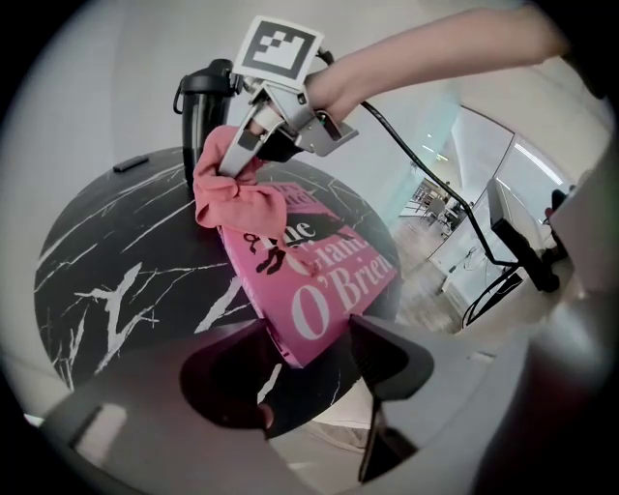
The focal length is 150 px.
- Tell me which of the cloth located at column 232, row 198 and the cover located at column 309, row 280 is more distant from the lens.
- The cloth.
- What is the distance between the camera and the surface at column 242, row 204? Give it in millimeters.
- 155 millimetres.
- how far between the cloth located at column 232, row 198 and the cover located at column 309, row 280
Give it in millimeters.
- 130 millimetres.
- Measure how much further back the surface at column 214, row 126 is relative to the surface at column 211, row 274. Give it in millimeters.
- 37 millimetres.
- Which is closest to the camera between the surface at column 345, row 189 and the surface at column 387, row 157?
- The surface at column 345, row 189.
